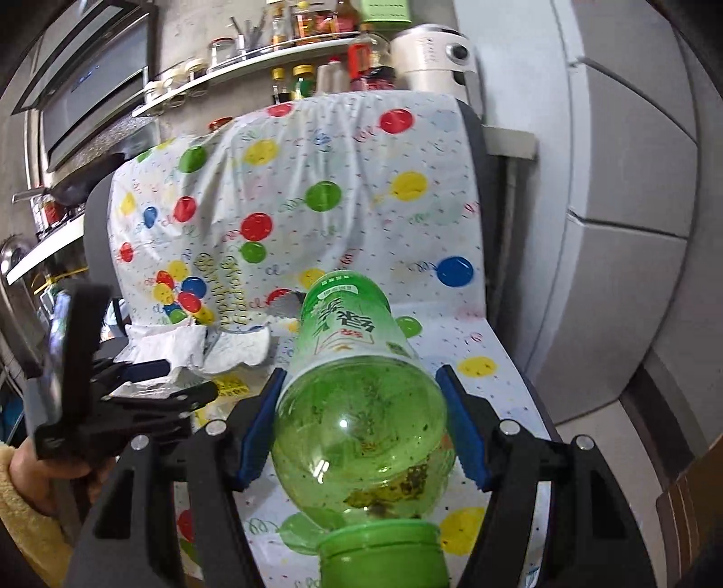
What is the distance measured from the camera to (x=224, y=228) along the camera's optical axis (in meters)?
0.370

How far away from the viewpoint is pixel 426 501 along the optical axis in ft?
0.247

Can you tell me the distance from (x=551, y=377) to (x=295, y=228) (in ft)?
1.954

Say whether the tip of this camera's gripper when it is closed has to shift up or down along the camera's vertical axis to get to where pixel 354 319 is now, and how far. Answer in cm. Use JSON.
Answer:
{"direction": "up", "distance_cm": 3.0}

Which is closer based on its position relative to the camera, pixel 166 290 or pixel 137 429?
pixel 137 429

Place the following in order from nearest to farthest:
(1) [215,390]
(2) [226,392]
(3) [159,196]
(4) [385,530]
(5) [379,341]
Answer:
(4) [385,530] → (5) [379,341] → (1) [215,390] → (2) [226,392] → (3) [159,196]

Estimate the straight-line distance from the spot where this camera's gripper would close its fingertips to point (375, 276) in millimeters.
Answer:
283

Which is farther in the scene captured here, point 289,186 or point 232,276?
point 232,276

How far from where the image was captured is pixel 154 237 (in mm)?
366

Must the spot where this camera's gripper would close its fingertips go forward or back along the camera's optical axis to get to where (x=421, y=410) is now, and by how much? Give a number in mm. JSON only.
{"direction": "back", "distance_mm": 40}

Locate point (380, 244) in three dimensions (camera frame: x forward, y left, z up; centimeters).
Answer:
(38.0, -2.8, 8.4)

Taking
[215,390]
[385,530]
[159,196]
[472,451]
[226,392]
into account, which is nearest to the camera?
[385,530]

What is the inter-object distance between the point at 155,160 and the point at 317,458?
0.520m

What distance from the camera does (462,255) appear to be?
37.0 centimetres

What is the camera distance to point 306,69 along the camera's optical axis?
0.555 m

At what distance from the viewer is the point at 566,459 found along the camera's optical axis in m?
0.062

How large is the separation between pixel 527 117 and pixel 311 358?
59.9cm

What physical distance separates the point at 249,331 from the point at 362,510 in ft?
1.303

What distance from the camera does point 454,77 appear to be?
448mm

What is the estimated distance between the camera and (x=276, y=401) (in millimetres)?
98

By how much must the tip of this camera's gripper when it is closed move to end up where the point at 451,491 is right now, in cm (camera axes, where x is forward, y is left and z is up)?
(5.4, -7.4, -11.7)

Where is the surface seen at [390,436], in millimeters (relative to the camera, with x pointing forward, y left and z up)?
(84, -10, -43)

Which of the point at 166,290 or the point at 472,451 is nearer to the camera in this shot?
the point at 472,451

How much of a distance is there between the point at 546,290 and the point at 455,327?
0.805 ft

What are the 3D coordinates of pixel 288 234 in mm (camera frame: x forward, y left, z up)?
(378, 102, 99)

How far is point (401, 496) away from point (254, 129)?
0.446 meters

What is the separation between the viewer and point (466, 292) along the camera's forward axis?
15.19 inches
